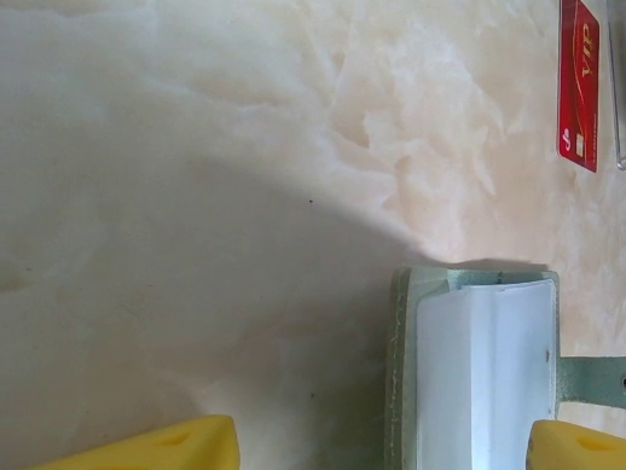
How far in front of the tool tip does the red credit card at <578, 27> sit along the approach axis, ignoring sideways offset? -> ~205 millimeters
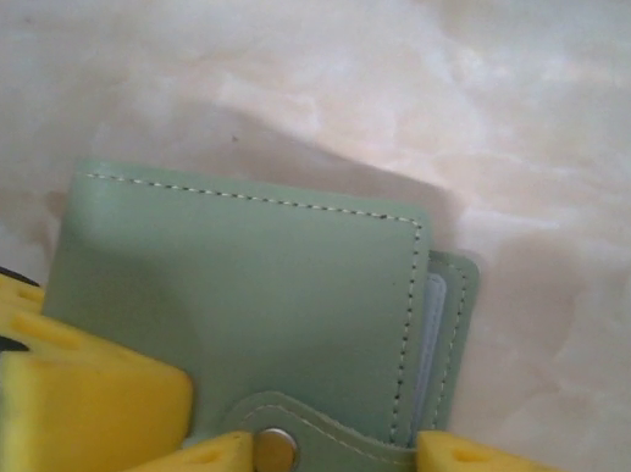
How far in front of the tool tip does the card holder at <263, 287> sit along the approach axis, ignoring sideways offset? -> ~17 millimeters
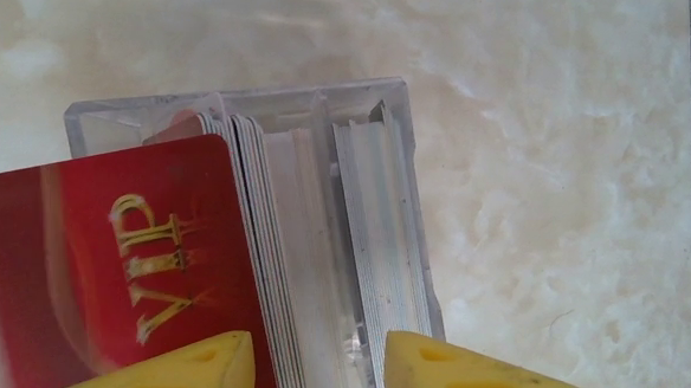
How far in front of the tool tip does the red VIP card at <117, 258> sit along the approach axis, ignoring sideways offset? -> ~12 millimeters
